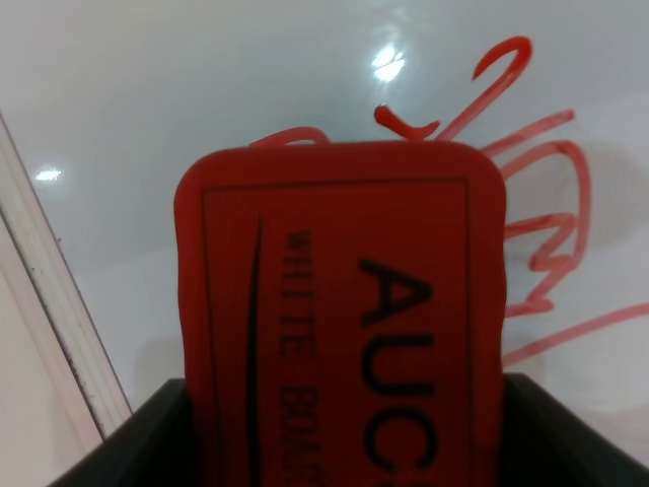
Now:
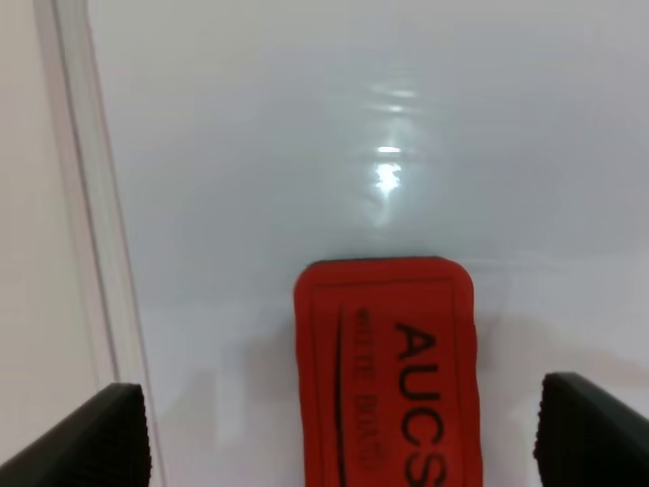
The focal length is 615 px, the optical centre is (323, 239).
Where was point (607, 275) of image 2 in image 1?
out of view
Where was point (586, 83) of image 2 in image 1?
out of view
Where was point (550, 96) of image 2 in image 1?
out of view
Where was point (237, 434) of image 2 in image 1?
out of view
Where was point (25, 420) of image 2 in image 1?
out of view
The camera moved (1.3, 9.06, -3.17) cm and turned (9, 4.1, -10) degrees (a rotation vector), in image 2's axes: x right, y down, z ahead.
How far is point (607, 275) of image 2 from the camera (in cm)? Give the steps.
Match in image 1: out of view, so can't triangulate
Depth by eye ≈ 19.0 cm
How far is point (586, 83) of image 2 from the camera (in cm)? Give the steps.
Match in image 1: out of view, so can't triangulate
Depth by eye ≈ 18.6 cm
